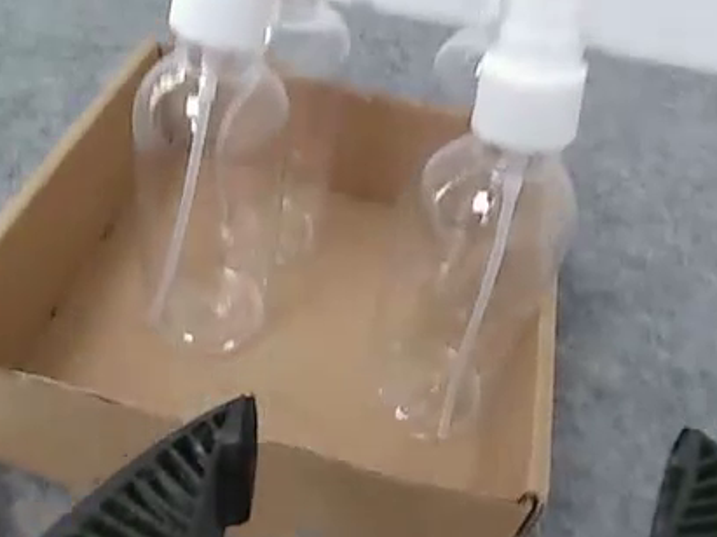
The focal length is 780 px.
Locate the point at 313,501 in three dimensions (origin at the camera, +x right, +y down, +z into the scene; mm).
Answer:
(-11, 59, 199)

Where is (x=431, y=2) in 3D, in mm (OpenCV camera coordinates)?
(43, -155, 459)

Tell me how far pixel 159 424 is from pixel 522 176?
104mm

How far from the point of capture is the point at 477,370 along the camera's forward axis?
0.239 m

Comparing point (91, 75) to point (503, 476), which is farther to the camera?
point (91, 75)

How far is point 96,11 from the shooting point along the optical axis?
0.411m

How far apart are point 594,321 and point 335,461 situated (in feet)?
0.498

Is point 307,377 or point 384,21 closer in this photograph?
point 307,377

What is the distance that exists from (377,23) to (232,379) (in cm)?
26.6

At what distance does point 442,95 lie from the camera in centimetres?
40.8

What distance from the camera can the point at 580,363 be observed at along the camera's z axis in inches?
11.23

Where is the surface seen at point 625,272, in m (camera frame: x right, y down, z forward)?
(0.109, 0.002, 0.324)

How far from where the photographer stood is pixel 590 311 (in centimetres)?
30.5

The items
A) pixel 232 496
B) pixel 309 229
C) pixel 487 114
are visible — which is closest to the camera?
pixel 232 496

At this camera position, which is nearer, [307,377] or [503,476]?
[503,476]

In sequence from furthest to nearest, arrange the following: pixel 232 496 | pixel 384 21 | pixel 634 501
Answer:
1. pixel 384 21
2. pixel 634 501
3. pixel 232 496

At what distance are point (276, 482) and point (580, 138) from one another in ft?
0.862

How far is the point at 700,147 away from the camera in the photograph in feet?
1.321

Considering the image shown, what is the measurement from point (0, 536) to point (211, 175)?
11.2 centimetres

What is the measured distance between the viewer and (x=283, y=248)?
0.979 ft

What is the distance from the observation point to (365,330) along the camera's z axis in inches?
11.03

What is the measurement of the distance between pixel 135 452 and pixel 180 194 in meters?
0.071

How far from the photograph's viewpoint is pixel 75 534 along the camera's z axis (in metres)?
0.087
